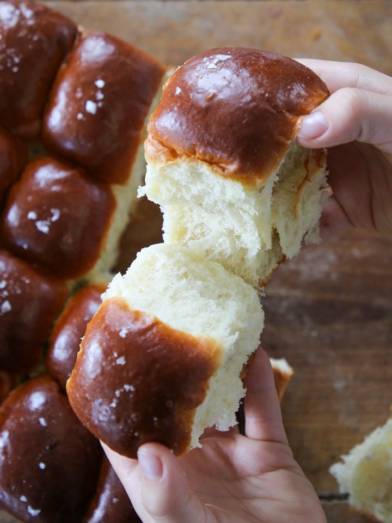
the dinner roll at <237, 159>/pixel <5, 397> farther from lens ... Pixel <5, 397>
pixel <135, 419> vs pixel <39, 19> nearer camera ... Pixel <135, 419>
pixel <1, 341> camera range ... 13.1in
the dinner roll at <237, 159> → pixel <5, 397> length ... 6.5in
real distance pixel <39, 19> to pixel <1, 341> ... 5.9in
